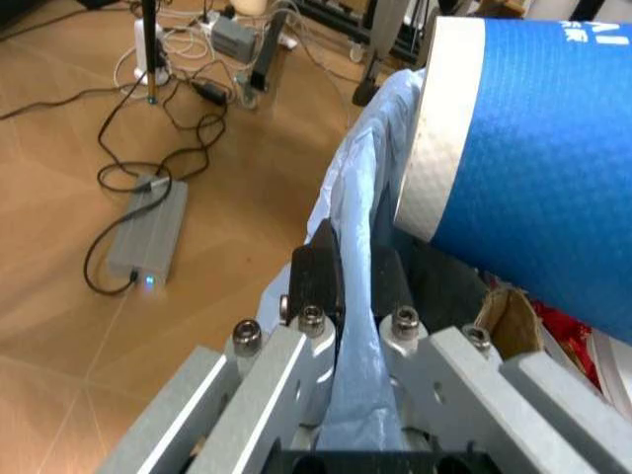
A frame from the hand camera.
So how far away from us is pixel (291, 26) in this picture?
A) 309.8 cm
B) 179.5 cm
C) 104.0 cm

B

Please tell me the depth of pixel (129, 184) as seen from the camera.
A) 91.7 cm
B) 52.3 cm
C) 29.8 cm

A

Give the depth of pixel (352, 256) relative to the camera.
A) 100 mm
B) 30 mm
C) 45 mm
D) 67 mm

A

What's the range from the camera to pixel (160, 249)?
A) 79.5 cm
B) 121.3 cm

A

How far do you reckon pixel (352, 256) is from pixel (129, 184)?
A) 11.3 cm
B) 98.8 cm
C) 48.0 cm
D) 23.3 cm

B

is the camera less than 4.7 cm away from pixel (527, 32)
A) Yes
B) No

B

